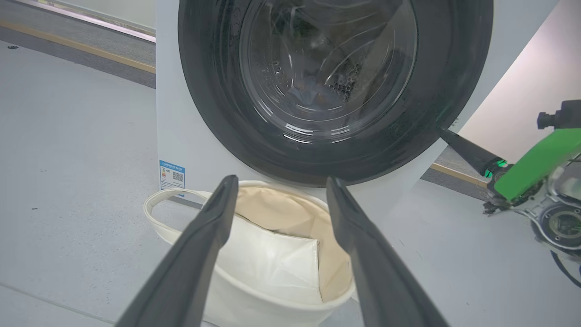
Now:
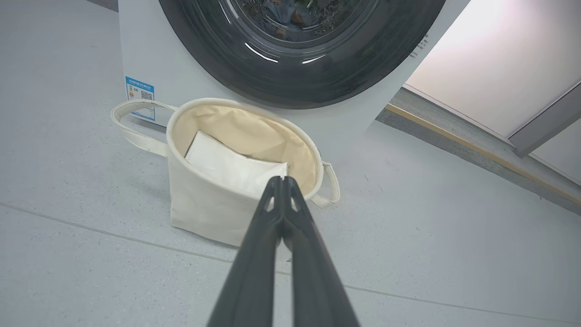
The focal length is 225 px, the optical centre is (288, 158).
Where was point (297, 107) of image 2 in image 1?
[325, 185]
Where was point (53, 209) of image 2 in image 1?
[81, 300]
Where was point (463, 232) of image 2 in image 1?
[521, 303]
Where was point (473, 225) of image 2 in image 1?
[531, 292]
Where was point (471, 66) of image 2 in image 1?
[496, 111]
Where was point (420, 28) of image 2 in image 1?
[450, 109]
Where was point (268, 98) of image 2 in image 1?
[295, 178]
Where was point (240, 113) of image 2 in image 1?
[267, 191]
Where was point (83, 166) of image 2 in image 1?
[113, 250]
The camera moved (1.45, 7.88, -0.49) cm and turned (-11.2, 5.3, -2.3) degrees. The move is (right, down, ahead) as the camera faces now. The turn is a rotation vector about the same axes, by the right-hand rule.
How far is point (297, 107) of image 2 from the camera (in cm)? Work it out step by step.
Match in image 1: (325, 185)
Lens distortion: small
Without the rotation = (325, 185) rotated by (11.2, -5.3, 2.3) degrees = (303, 142)
Disparity in y = 142 - 107 = 35 px
Pixels from centre = 142 - 158 = -16 px
Depth = (focal length × move down - pixels from centre × move ahead) / disparity = (225 × 7.88 - (-16) × (-0.49)) / 35 = (1773 - 7.84) / 35 = 1765.16 / 35 = 50.4 cm
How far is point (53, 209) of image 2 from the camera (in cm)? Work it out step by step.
Match in image 1: (81, 300)
Lens distortion: too large to triangulate
Estimated depth ≈ 42.4 cm
